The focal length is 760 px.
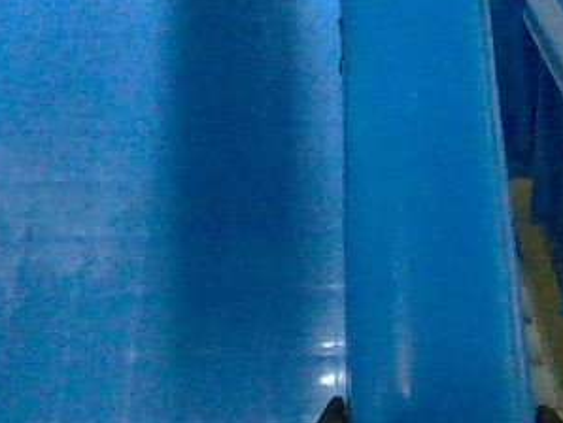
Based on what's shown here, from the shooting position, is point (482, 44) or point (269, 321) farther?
point (269, 321)

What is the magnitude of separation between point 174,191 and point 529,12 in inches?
11.77

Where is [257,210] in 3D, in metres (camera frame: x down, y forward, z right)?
(0.000, 0.255, -0.007)

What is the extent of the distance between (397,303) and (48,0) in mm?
264

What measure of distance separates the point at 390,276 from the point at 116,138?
21.3 centimetres

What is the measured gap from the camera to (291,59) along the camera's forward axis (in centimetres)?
27.9

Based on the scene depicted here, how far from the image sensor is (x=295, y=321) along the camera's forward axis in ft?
0.780

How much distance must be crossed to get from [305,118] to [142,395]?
0.367 ft

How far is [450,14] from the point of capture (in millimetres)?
86

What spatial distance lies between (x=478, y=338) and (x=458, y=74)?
1.17 inches

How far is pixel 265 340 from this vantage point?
235 mm

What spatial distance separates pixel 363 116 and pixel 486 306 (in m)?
0.025

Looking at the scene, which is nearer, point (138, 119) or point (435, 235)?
point (435, 235)

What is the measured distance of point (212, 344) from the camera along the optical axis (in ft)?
0.774

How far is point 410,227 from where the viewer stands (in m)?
0.076

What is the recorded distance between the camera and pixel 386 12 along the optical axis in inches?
3.42

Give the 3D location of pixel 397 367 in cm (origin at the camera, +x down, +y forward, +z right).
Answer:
(1.5, 7.2, 1.1)

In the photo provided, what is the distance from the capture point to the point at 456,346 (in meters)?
0.071

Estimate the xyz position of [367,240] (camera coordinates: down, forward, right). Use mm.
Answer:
(3, 76, 9)

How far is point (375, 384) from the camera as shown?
0.073m
